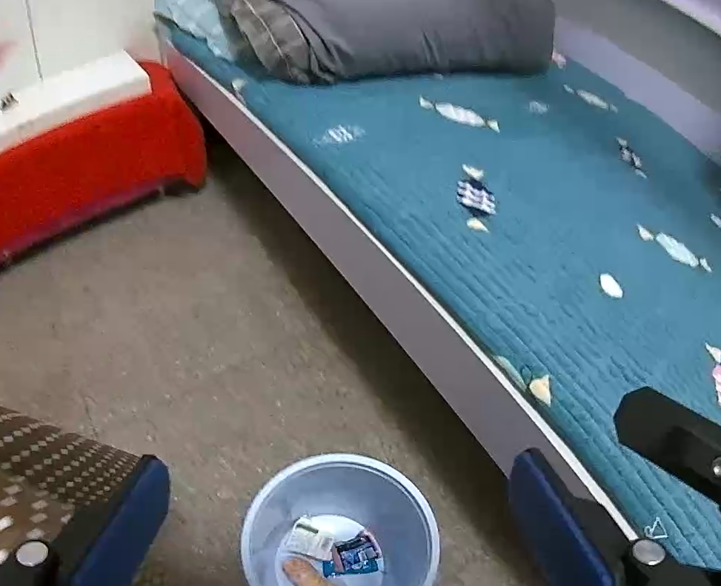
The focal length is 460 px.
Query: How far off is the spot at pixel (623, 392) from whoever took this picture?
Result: 47.9 cm
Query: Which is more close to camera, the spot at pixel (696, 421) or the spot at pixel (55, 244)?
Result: the spot at pixel (696, 421)
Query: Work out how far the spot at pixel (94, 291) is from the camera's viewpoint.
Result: 100.0 cm
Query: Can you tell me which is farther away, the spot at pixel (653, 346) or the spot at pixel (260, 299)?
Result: the spot at pixel (260, 299)
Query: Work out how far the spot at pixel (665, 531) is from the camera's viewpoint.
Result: 36.9 cm
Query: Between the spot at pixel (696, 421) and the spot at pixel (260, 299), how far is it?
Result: 100.6 cm
